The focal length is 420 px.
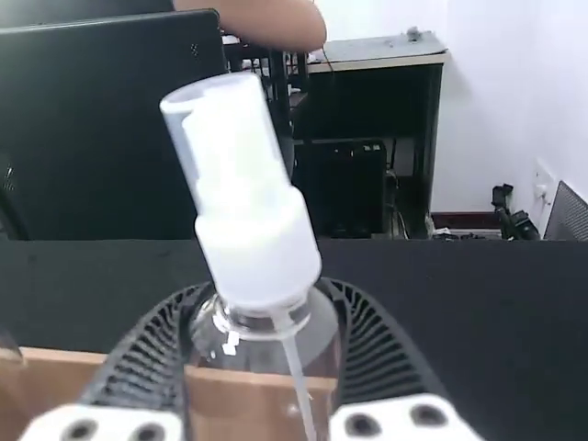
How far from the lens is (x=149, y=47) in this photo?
0.555 meters

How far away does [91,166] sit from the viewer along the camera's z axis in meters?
0.639

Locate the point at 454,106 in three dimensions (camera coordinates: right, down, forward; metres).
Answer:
(0.581, -0.390, 1.470)

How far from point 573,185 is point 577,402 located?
0.975 meters

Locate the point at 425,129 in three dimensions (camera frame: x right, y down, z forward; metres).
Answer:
(0.506, -0.325, 1.545)

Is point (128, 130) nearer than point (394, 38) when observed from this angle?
Yes

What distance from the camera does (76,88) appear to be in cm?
56.8

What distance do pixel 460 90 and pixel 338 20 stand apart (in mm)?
504

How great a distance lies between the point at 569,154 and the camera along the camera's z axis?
101.3cm

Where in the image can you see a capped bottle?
(243, 230)

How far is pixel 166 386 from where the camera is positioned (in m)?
0.087

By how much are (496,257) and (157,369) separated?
0.283m

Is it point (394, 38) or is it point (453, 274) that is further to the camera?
point (394, 38)

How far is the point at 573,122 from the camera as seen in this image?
3.196 feet

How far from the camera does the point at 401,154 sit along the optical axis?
163.2 cm

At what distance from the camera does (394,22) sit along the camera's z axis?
1.483 m

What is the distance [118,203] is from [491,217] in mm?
1353

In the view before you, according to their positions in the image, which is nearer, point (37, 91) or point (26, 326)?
point (26, 326)
